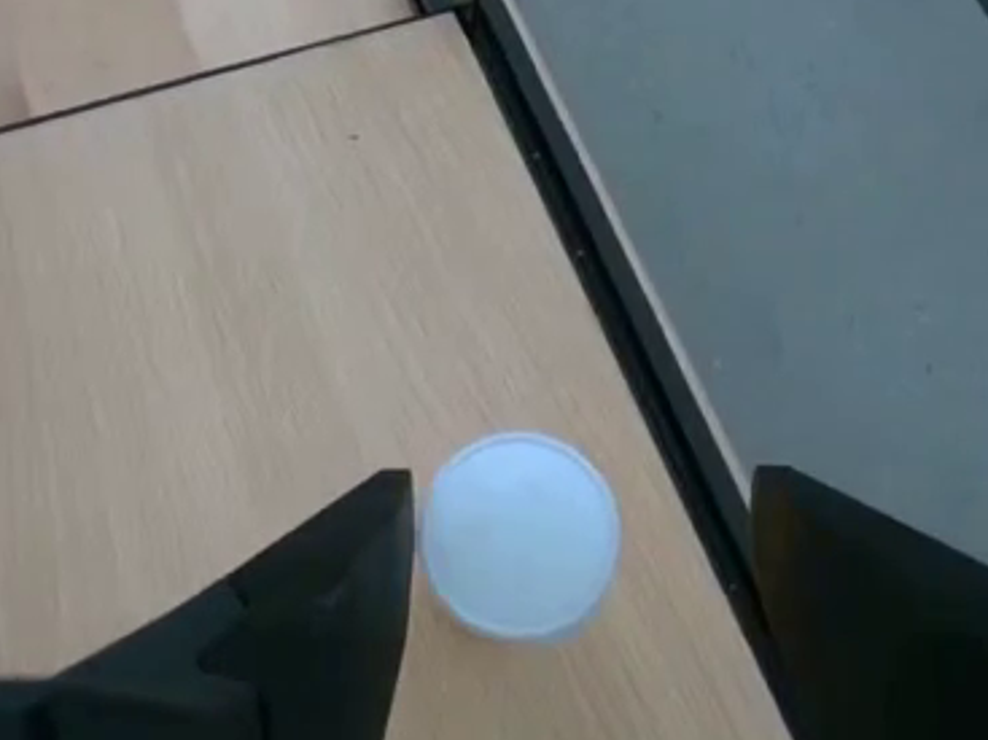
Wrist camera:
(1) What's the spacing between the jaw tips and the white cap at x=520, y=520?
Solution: approx. 0.3 in
